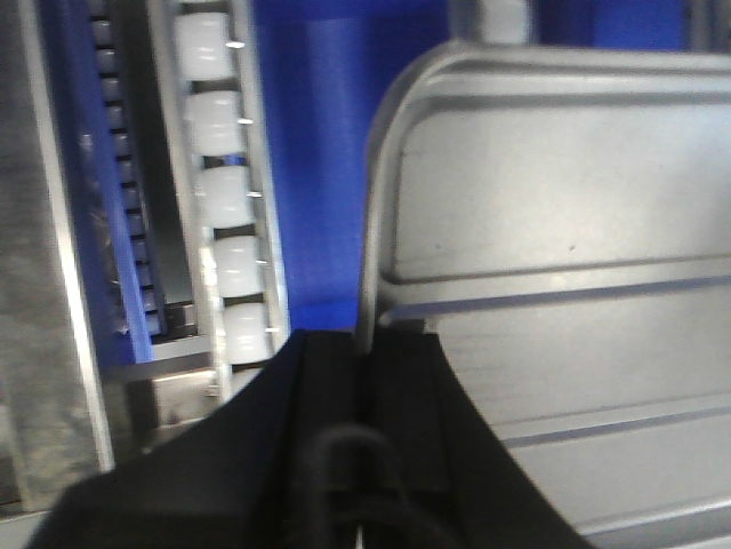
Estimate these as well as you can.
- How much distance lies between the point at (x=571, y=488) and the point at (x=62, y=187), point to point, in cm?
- 22.1 centimeters
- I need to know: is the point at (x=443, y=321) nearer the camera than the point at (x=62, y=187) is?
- yes
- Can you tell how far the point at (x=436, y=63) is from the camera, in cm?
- 10.7 centimeters
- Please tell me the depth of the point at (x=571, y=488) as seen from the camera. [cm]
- 16.1 centimeters
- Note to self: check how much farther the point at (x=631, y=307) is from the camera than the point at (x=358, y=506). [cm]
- 7.4 centimeters
